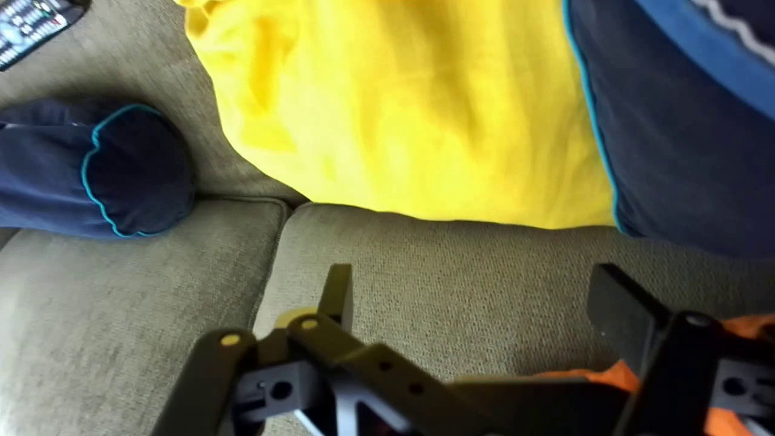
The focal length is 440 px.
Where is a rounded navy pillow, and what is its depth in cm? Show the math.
Pixel: (138, 169)
Opposite edges: (98, 96), (98, 238)
Apparent size = 238 − 96 = 142 px
Real size ≈ 16.9 cm
Distance = focal length × real size ÷ apparent size = 440 × 16.9 ÷ 142 = 52.4 cm
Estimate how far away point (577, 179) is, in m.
0.296
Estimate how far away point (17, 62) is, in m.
0.550
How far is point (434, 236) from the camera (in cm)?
42.4
